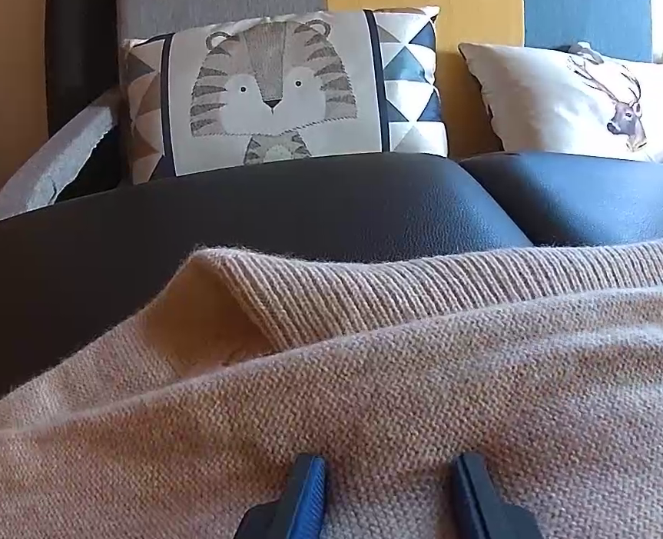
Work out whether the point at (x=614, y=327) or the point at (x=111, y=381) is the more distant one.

I'd go with the point at (x=111, y=381).

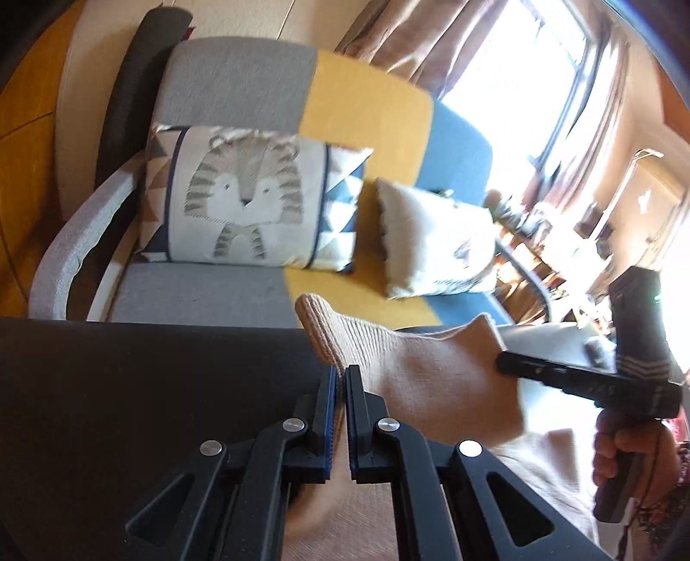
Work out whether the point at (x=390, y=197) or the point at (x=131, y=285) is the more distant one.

I'd go with the point at (x=390, y=197).

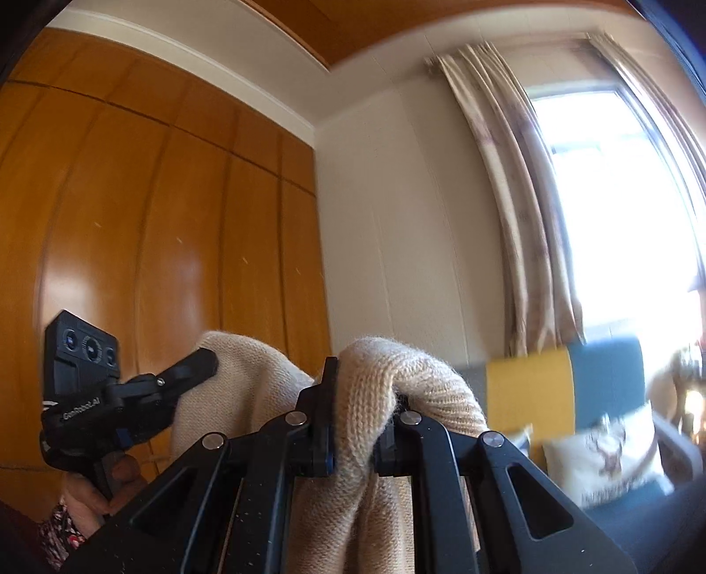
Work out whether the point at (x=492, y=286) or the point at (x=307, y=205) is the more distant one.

I'd go with the point at (x=307, y=205).

